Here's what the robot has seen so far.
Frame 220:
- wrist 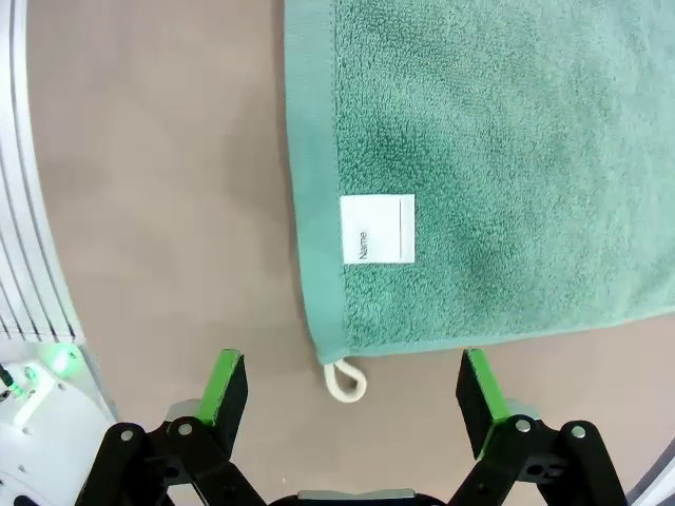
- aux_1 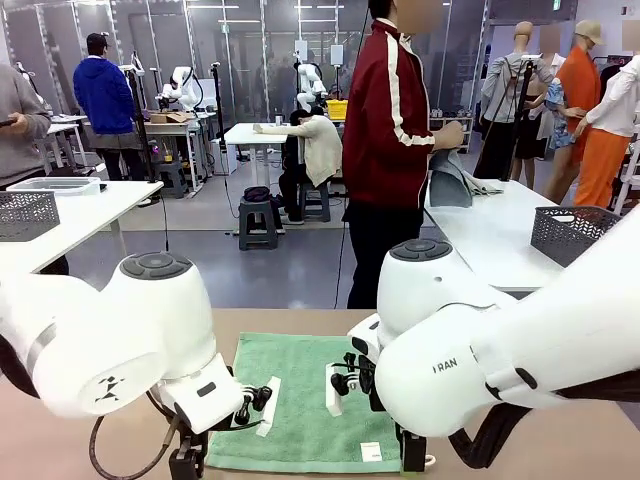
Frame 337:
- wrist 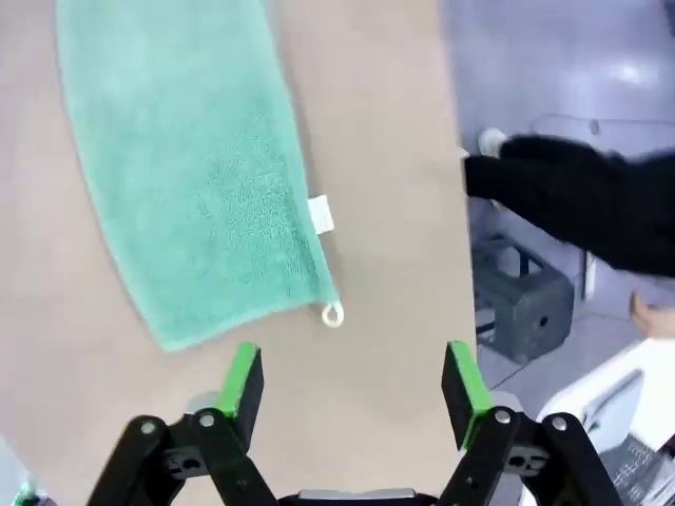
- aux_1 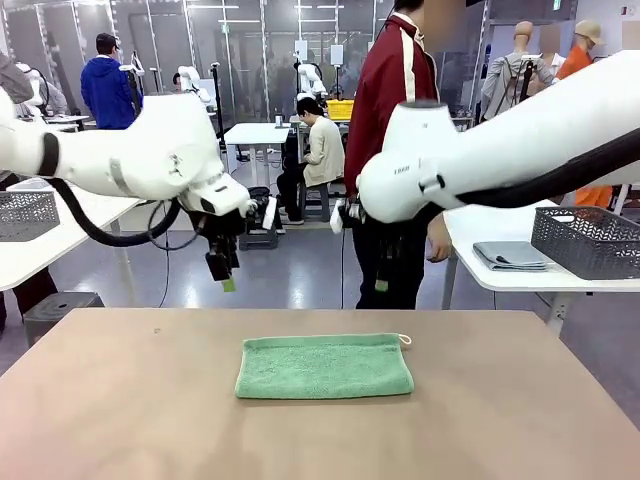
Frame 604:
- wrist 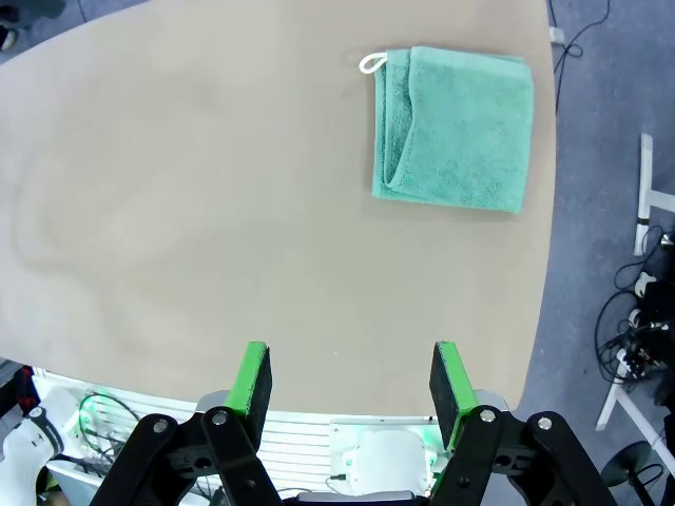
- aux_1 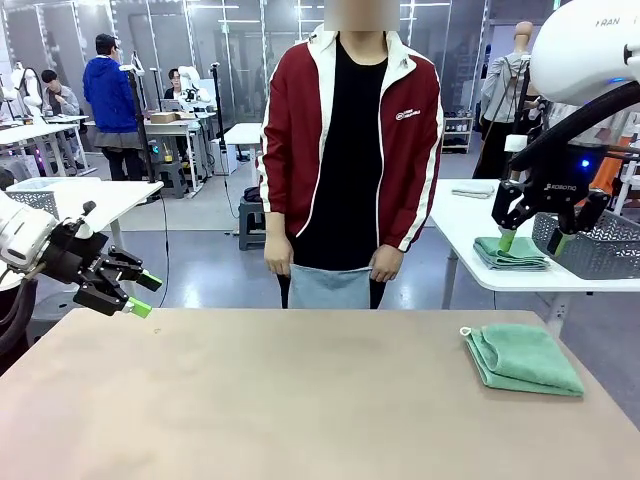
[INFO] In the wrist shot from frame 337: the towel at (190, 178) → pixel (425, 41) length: 9.2 inches.
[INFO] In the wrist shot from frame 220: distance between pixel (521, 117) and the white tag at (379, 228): 3.2 inches.
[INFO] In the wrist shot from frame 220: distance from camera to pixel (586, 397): 9.2 inches.
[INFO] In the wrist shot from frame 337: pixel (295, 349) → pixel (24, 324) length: 10.9 inches.
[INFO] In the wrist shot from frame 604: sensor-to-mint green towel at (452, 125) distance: 15.0 inches.
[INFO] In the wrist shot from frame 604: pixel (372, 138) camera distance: 16.6 inches.
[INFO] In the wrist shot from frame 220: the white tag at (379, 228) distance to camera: 6.4 inches.
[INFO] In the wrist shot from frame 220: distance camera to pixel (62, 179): 5.6 inches.
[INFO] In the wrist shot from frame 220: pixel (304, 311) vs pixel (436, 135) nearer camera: Pixel (436, 135).
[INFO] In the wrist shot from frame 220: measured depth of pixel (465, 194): 6.3 inches.
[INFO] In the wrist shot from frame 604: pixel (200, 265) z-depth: 19.0 inches.
